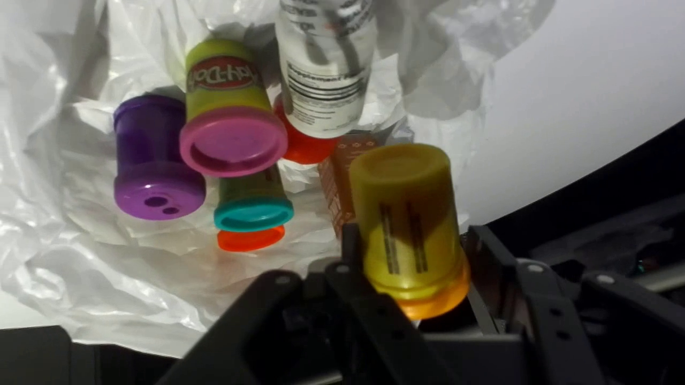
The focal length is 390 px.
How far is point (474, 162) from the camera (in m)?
0.45
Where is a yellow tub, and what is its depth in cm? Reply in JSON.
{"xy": [406, 224], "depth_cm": 13.9}
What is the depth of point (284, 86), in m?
0.20
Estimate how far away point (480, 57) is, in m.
0.18
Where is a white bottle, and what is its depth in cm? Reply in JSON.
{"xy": [327, 69], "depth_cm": 17.3}
